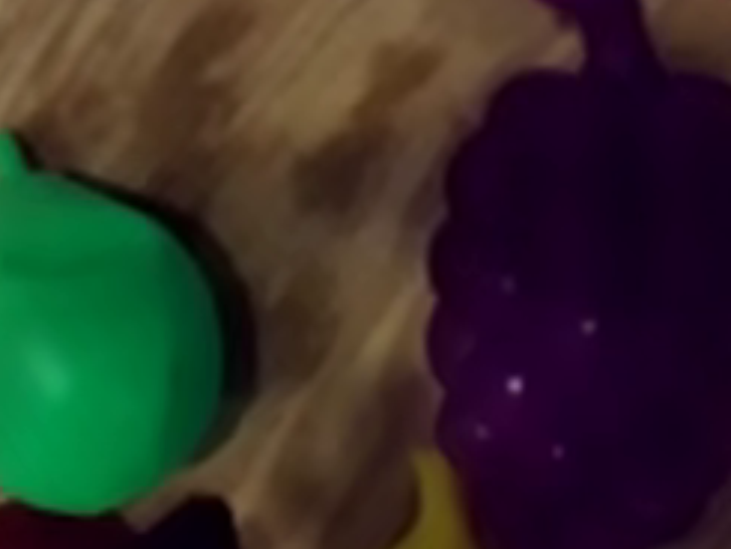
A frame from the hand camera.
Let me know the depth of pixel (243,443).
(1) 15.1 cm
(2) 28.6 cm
2
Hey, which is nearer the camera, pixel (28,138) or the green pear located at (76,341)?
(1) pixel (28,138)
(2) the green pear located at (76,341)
2
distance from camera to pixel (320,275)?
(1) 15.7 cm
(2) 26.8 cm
2
